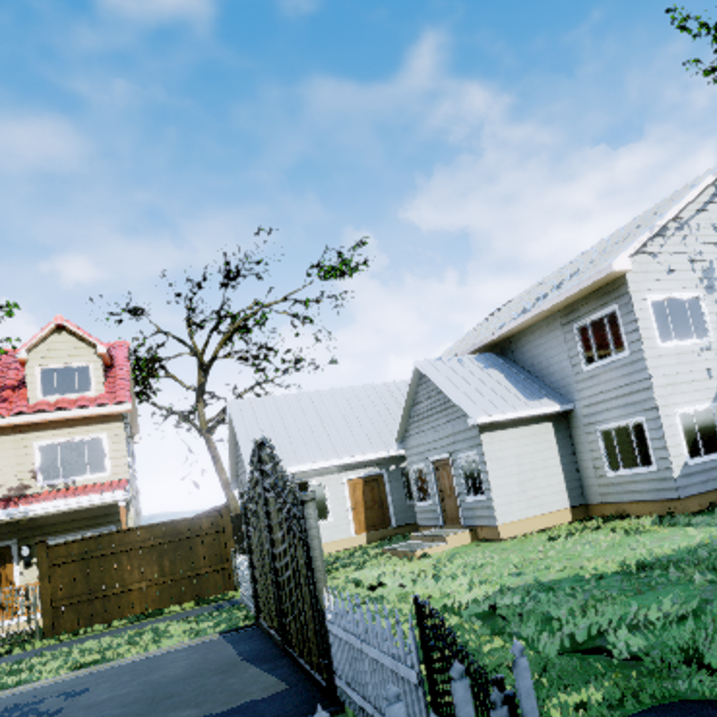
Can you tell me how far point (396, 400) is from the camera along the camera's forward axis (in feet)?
89.5

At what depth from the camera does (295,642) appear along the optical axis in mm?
9291

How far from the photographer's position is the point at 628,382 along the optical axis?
594 inches

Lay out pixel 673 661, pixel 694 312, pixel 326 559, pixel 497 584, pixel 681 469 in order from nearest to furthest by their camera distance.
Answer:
pixel 673 661
pixel 497 584
pixel 681 469
pixel 694 312
pixel 326 559

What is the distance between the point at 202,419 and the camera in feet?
127

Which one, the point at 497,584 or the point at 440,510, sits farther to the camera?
the point at 440,510

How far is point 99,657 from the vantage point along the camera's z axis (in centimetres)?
1322

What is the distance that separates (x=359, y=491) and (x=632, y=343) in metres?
12.7

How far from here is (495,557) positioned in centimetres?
1364

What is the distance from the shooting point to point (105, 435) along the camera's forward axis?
21.9 m

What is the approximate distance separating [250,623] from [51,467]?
1079cm

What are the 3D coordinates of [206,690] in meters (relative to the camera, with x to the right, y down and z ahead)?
(-2.06, 4.70, 9.12)

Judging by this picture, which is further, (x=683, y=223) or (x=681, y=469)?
(x=683, y=223)

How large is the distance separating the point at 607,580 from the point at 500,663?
2.88m

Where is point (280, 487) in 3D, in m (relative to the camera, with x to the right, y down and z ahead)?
(-1.06, 1.87, 9.21)

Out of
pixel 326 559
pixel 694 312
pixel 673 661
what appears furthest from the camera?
pixel 326 559

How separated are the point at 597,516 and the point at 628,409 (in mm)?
3589

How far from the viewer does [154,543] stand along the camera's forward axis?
1782cm

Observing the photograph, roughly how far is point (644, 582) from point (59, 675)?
10.9 m

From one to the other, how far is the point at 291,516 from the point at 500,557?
6.96 meters

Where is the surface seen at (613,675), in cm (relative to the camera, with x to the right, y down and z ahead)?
(242, 302, 550)

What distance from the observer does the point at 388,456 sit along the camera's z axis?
24463mm

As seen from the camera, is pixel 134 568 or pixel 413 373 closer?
pixel 134 568
